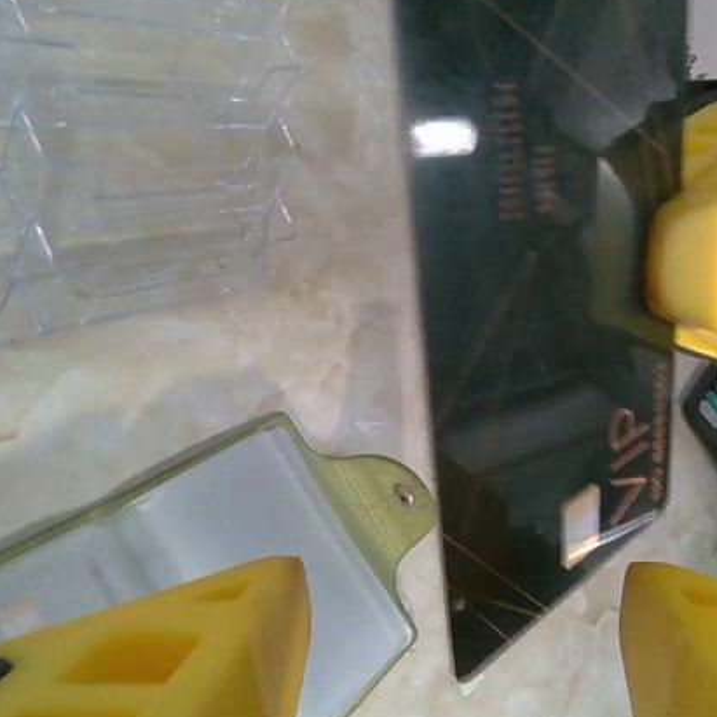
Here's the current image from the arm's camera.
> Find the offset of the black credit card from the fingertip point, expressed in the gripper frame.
1.0 centimeters right; 4.2 centimeters up; 1.4 centimeters forward
